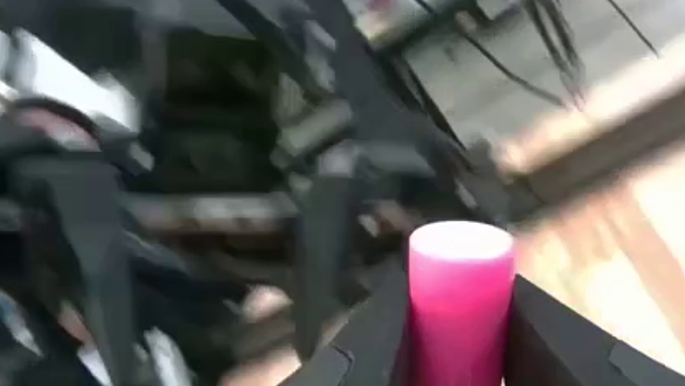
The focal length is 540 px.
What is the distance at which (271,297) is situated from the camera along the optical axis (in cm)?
75.5

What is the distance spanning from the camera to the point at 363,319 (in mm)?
83

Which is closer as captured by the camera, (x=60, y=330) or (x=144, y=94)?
(x=144, y=94)

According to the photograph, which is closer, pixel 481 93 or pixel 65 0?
pixel 65 0

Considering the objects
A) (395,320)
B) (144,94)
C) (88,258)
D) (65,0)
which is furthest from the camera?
(65,0)

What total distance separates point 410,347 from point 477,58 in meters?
3.37

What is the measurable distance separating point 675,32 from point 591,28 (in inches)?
21.50

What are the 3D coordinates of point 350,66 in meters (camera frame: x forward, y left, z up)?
(0.523, -0.010, 0.122)

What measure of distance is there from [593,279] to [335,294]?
1.104 ft

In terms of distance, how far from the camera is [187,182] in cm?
21.8

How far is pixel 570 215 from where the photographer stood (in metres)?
0.52

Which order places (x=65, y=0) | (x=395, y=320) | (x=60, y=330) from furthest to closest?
(x=60, y=330)
(x=65, y=0)
(x=395, y=320)

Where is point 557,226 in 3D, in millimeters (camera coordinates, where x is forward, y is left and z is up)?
(518, -216, -34)

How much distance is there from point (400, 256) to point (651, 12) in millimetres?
2720

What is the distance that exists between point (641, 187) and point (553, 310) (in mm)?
474

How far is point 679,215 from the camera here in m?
0.43

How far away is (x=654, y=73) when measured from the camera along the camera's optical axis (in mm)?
584

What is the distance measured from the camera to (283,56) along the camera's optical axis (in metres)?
0.21

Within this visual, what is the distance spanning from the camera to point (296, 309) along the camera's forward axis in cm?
19.0

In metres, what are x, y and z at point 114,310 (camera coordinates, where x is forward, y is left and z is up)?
(0.164, 0.066, -0.035)

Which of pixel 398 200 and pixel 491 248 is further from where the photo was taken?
pixel 398 200

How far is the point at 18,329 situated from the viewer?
0.78 m

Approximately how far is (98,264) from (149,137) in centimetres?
5.8
